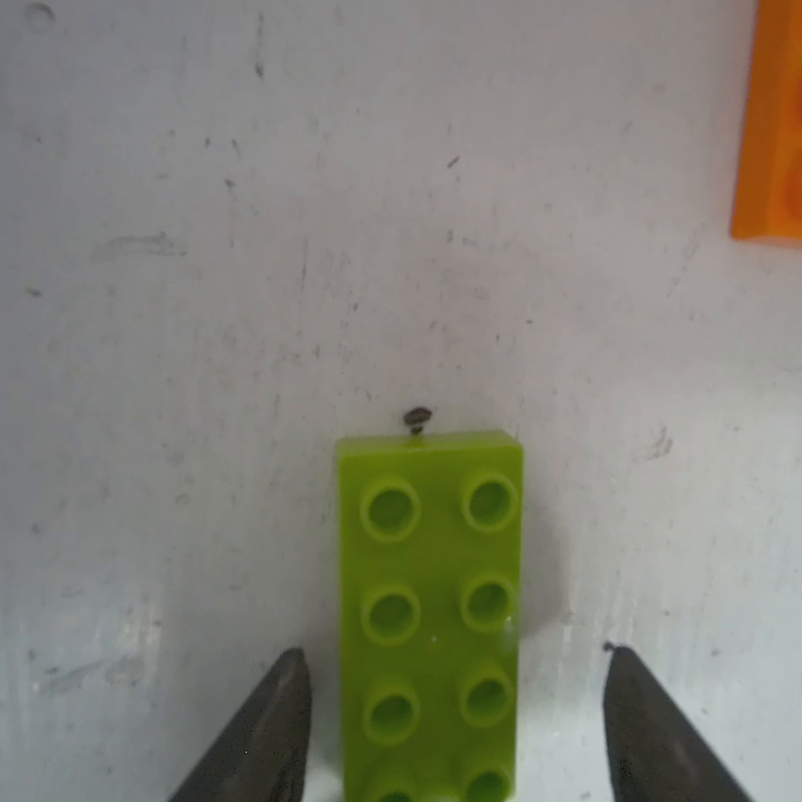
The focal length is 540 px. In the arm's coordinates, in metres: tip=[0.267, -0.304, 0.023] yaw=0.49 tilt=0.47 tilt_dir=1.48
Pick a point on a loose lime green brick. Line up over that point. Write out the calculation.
Loose lime green brick: pixel (428, 615)
Spot straight below the gripper: (422, 655)
Gap right in the picture ≈ -0.002 m
Gap up in the picture ≈ 0.011 m
Picture right, in the arm's axes = (cos(yaw), sin(yaw)) = (cos(0.49), sin(0.49)) = (0.882, 0.471)
Picture up, in the arm's axes = (-sin(yaw), cos(yaw)) = (-0.471, 0.882)
Move = gap right × picture right + gap up × picture up = -0.002 × (0.882, 0.471) + 0.011 × (-0.471, 0.882) = (-0.007, 0.009) m
New position = tip + move = (0.267, -0.304) + (-0.007, 0.009) = (0.260, -0.295) m
Length of the move = √((-0.007)² + 0.009²) = 0.011 m
Already lined up (within 0.02 m)? 0.011 < 0.02, so yes
